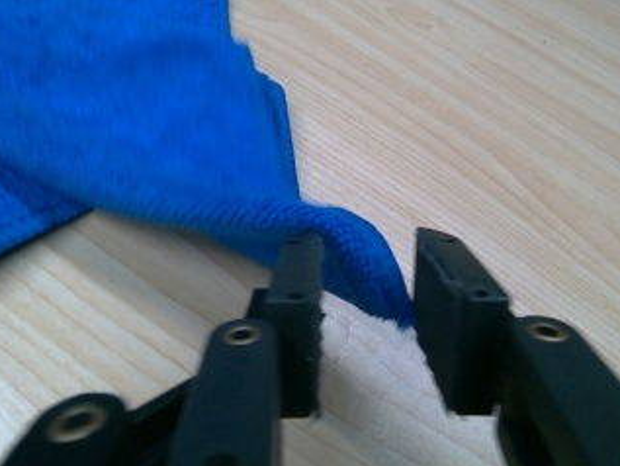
Operator: What's the depth to point 145,388? A rough figure will do.
Robot: 5 in.
Operator: Which is farther out, point 354,331 or point 482,232?
Robot: Point 482,232.
Operator: Can you tell how far point 292,179 is from the camera? A rough figure will do.
Robot: 6 in.
Operator: Point 14,247 closer than 3 in to the lens?
Robot: No.
Operator: Tell me how far into the scene point 568,196 sits, measured from the camera. A rough figure will do.
Robot: 7 in.
Operator: Point 538,186 is how far from the camera? A rough figure will do.
Robot: 7 in.
